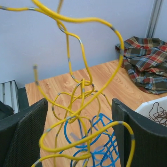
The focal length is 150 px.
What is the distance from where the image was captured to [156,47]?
727mm

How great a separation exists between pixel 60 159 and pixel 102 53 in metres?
0.540

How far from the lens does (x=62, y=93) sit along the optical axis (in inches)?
23.09

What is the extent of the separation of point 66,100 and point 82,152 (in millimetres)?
204

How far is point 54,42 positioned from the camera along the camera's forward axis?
0.636 metres

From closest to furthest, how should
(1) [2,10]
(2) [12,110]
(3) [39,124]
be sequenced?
(3) [39,124] → (2) [12,110] → (1) [2,10]

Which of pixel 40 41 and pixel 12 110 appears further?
pixel 40 41

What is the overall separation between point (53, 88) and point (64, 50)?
0.182m

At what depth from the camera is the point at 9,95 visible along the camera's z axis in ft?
1.922

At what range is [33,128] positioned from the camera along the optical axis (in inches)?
4.25

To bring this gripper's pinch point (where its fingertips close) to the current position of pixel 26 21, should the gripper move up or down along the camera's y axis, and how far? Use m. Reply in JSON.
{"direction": "up", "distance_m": 0.247}

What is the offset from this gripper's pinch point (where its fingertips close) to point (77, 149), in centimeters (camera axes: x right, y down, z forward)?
(-1.3, 16.4, 26.3)

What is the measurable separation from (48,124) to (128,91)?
12.78 inches

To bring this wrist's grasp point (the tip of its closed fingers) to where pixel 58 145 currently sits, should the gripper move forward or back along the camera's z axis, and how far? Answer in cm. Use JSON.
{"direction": "forward", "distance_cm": 27.2}

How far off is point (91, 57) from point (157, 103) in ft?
1.346

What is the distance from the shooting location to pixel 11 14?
516 millimetres

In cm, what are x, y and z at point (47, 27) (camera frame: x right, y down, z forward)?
(-14.2, -21.9, 59.0)

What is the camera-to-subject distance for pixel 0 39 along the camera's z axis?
21.53 inches

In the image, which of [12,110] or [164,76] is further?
[164,76]

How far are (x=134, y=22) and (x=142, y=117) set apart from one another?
75.3cm

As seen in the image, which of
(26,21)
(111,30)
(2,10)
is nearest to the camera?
(2,10)

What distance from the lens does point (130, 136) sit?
0.086 meters

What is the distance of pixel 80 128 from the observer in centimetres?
45.4

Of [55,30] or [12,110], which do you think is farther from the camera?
[55,30]

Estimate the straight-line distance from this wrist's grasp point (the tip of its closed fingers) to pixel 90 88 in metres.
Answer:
0.454

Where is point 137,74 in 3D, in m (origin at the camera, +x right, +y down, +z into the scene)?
(0.229, -0.039, 0.633)

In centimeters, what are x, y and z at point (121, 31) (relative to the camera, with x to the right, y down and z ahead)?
(18.9, -25.8, 74.1)
